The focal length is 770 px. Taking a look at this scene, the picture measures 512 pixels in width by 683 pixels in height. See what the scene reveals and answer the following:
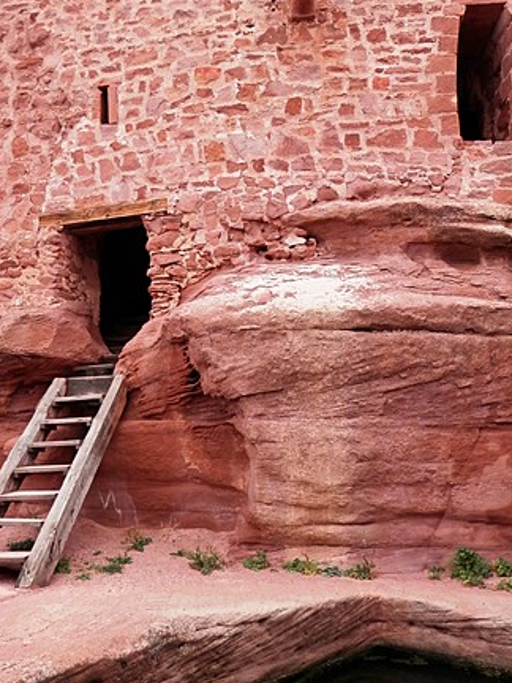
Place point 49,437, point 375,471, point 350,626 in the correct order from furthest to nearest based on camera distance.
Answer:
point 49,437 → point 375,471 → point 350,626

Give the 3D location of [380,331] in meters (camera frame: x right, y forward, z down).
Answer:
(1.09, 6.74, -0.09)

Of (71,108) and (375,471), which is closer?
(375,471)

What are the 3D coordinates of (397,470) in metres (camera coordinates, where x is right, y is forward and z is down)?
(1.22, 6.63, 1.11)

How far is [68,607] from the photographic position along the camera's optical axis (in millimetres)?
4921

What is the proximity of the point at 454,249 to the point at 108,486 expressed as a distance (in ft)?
13.5

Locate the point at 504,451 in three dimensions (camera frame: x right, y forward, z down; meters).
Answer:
(2.19, 6.79, 0.97)

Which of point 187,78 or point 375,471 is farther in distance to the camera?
point 187,78

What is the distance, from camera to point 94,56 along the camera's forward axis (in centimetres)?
871

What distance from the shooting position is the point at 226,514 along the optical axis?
7340 mm

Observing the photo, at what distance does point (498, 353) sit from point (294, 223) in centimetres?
239

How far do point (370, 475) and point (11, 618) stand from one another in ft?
10.3

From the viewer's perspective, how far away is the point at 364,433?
6643 mm

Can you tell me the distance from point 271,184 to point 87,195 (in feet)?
6.82

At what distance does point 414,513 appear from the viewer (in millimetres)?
6665

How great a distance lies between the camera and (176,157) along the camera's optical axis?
8217mm

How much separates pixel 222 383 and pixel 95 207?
273 centimetres

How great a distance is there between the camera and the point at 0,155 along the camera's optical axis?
8921 mm

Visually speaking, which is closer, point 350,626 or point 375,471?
point 350,626

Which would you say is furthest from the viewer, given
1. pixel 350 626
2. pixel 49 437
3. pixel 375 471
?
pixel 49 437

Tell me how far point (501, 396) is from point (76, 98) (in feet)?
18.5

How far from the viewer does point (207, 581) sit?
6.21 m

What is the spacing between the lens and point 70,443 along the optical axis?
7164 millimetres
